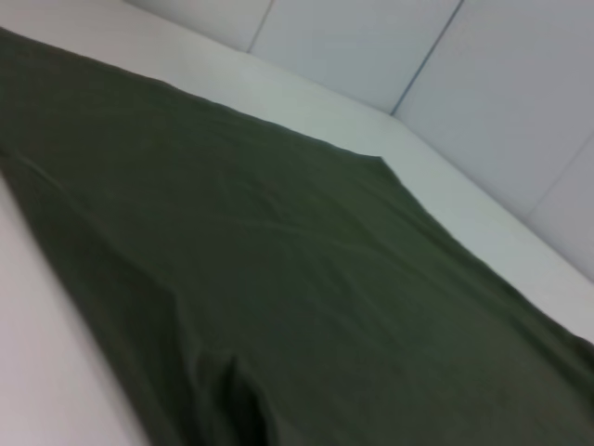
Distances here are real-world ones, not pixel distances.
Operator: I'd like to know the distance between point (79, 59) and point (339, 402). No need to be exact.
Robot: 42cm.
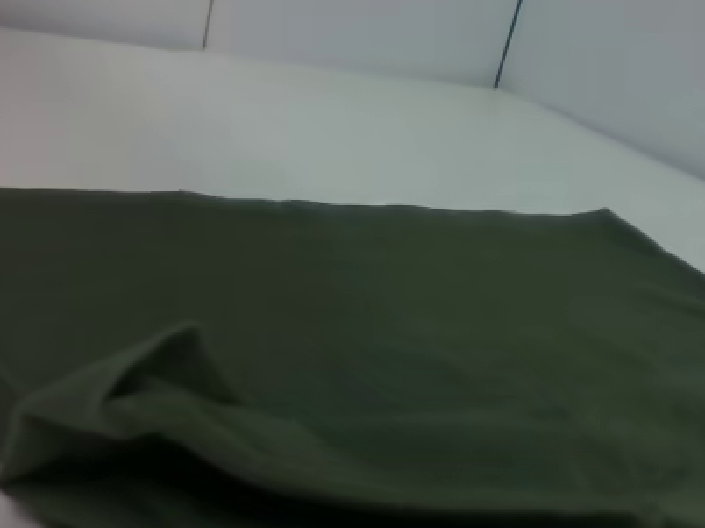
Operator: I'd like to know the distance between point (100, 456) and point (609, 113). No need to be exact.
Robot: 92cm.
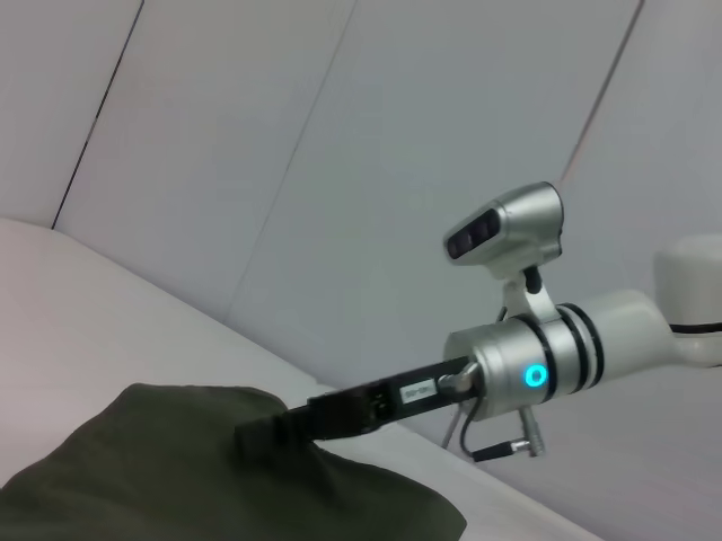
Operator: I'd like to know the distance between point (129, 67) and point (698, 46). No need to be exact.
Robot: 87cm.
